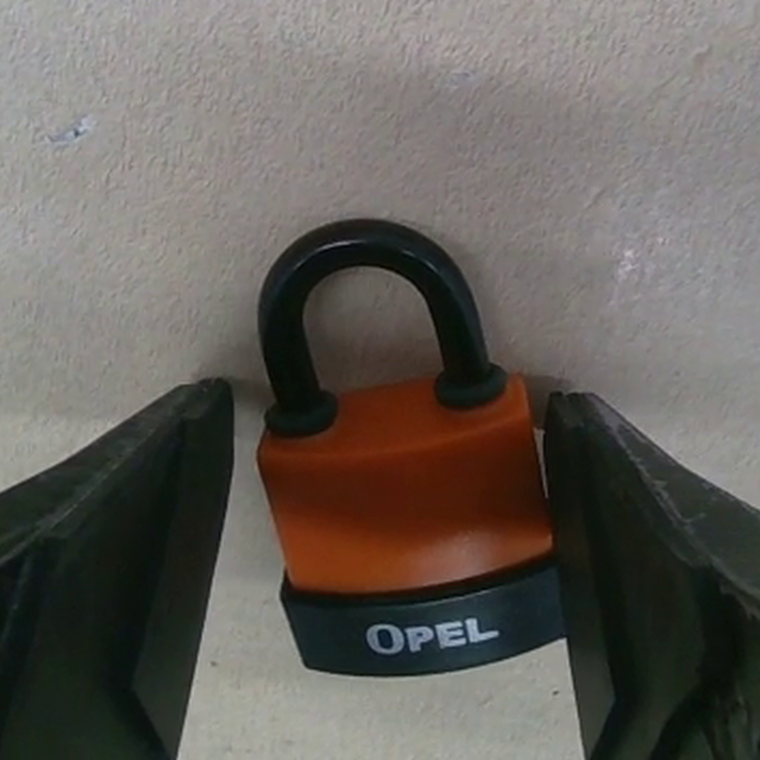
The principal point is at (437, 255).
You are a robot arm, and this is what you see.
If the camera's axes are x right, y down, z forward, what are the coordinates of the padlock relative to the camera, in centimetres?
(-0.5, 3.2, 13.4)
